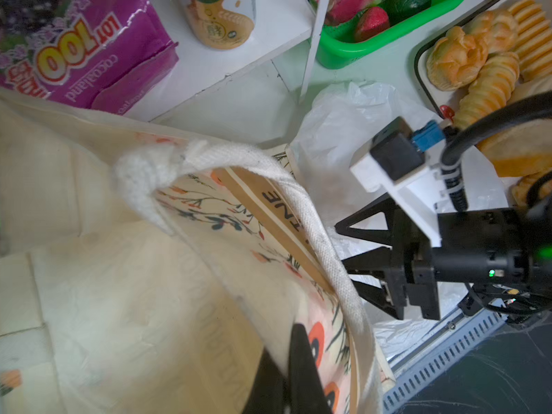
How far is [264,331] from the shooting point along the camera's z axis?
0.072 meters

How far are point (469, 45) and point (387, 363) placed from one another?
49.9cm

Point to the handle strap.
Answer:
(315, 229)

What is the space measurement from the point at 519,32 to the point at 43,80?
2.089ft

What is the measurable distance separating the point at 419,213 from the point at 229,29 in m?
0.217

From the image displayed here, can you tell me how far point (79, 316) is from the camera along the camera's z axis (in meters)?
0.200

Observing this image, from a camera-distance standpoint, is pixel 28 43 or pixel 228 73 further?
pixel 228 73

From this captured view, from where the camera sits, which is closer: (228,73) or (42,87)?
(42,87)

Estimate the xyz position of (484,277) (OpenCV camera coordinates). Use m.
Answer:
(0.159, 0.050, 0.167)

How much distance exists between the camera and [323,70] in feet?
1.327

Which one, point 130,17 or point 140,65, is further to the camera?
point 140,65

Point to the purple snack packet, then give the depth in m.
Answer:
(75, 60), 0.165 m

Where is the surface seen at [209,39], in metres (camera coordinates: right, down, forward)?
(-0.061, -0.146, 0.219)

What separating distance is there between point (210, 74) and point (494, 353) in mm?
588

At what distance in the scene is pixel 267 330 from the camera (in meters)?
0.072

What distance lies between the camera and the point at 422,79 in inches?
15.63

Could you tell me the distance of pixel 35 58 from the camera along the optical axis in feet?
0.540

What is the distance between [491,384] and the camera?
374mm

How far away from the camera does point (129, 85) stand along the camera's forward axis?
7.72 inches
